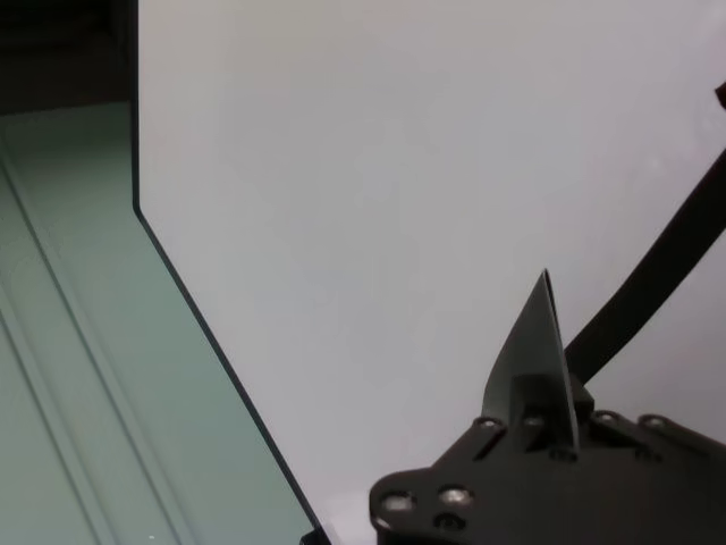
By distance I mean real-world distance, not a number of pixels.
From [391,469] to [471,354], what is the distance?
13.3 centimetres

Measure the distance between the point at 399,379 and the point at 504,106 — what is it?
180 millimetres

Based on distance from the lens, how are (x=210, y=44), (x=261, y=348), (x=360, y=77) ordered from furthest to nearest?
(x=261, y=348) → (x=210, y=44) → (x=360, y=77)

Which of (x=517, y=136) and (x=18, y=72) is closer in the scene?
(x=517, y=136)

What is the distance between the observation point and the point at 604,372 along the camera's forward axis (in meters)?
0.285

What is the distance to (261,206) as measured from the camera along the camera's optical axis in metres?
0.492

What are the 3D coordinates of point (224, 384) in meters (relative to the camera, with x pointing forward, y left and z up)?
(1.408, 0.306, -0.209)

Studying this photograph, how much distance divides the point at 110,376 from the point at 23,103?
101.5 centimetres

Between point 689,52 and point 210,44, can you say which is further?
point 210,44

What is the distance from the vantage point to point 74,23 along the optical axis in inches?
88.03

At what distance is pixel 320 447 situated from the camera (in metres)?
0.521

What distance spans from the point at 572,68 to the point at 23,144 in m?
1.847

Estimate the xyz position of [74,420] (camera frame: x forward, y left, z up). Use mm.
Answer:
(1279, 552, -256)

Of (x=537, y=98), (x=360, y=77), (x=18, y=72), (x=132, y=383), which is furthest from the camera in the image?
(x=18, y=72)

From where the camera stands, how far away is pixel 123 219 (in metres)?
1.681

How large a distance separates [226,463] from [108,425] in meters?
0.231

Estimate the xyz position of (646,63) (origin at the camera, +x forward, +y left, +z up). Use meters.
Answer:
(0.228, -0.090, 0.072)

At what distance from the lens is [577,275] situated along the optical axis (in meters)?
0.275

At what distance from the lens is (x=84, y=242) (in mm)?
1597

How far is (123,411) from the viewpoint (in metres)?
1.313

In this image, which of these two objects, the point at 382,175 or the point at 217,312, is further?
the point at 217,312

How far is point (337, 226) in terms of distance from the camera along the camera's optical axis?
1.361ft

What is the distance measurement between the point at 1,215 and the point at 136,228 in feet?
0.969
